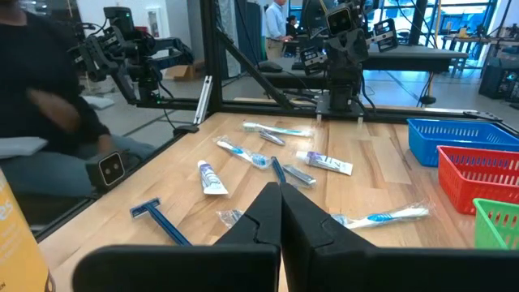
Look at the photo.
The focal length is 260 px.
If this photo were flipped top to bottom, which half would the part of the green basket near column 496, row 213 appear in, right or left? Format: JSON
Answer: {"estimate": "right"}
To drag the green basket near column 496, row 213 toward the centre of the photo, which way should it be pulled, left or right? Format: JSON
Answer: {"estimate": "left"}
